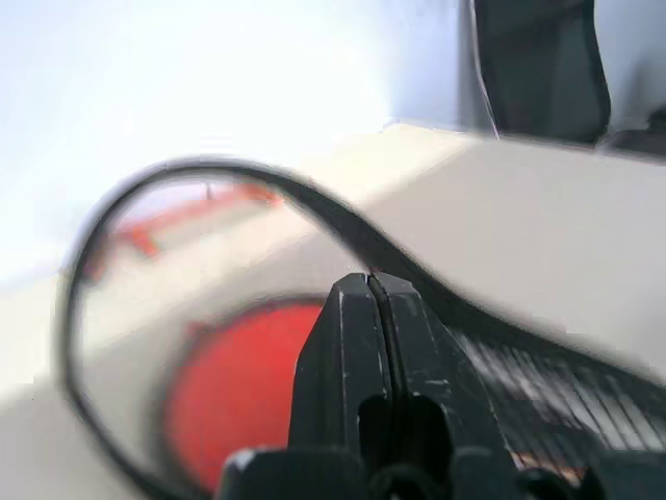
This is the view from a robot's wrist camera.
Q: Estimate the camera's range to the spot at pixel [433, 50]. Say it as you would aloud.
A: Eighty-five centimetres
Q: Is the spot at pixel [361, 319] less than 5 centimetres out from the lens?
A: No
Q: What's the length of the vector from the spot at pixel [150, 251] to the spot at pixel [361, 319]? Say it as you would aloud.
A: Forty-seven centimetres
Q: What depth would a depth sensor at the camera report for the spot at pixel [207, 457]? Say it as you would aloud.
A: Twenty-two centimetres
